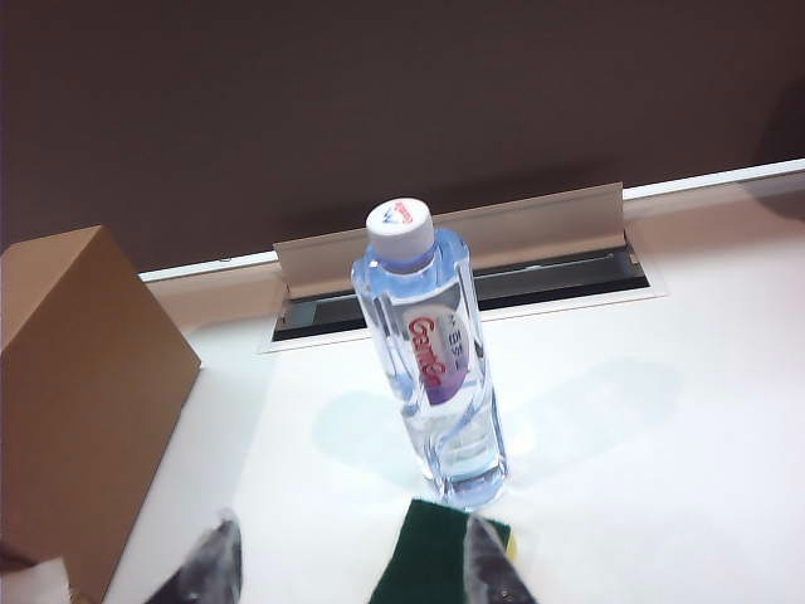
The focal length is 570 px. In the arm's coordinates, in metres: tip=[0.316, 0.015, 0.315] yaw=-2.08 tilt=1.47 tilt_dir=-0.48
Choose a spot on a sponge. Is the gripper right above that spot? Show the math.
Sponge: pixel (423, 573)
Where the gripper would land: below the picture
Offset right in the picture ≈ -0.041 m
Offset up in the picture ≈ 0.123 m
Picture right, in the arm's axes = (cos(yaw), sin(yaw)) = (cos(-2.08), sin(-2.08)) = (-0.487, -0.873)
Picture up, in the arm's axes = (-sin(yaw), cos(yaw)) = (0.873, -0.487)
Move = offset right · picture right + offset up · picture up = -0.041 · (-0.487, -0.873) + 0.123 · (0.873, -0.487) = (0.127, -0.024) m
New position = tip + move = (0.316, 0.015) + (0.127, -0.024) = (0.443, -0.009) m
Length of the move = √(0.127² + (-0.024)²) = 0.129 m
Lined up (within 0.02 m)? 0.129 ≥ 0.02, so no
